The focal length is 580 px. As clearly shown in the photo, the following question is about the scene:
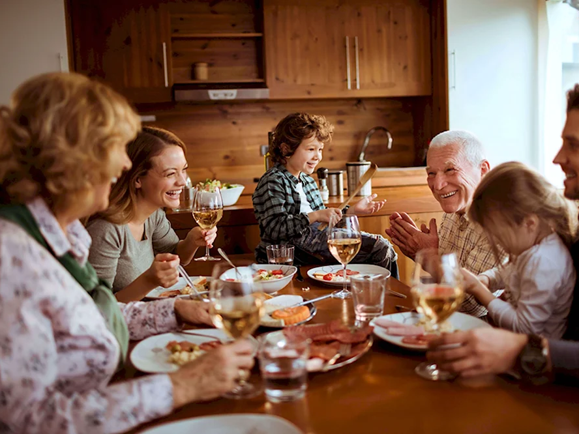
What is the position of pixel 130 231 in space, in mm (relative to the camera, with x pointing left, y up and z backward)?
(551, -51, -2011)

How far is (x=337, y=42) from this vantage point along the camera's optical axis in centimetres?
469

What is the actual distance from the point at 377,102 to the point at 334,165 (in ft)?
2.29

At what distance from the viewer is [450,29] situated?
464cm

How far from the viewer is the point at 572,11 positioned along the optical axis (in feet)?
14.8

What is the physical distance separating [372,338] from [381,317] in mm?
102

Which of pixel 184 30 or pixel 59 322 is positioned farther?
pixel 184 30

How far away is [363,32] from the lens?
473 cm

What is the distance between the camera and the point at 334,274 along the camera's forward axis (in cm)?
186

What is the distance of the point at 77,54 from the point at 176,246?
2756 mm

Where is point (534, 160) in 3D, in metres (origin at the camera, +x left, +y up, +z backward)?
(-2.09, 0.48, -4.87)

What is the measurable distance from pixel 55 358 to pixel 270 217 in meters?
2.10

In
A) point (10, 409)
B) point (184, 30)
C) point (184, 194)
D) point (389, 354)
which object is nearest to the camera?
point (10, 409)

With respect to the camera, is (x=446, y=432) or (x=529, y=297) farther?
(x=529, y=297)

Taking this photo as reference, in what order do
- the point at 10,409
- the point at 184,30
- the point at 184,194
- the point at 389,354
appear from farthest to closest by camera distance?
the point at 184,30 → the point at 184,194 → the point at 389,354 → the point at 10,409

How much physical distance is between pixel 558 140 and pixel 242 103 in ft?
8.74

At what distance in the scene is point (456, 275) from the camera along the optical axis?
1065 mm

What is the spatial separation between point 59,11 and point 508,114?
141 inches

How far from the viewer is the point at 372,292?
135 cm

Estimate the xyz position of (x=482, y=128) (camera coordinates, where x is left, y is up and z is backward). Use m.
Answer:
(-1.60, 0.74, -4.75)

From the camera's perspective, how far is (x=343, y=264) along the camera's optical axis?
171cm

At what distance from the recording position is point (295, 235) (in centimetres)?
285

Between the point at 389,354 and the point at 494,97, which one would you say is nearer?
the point at 389,354
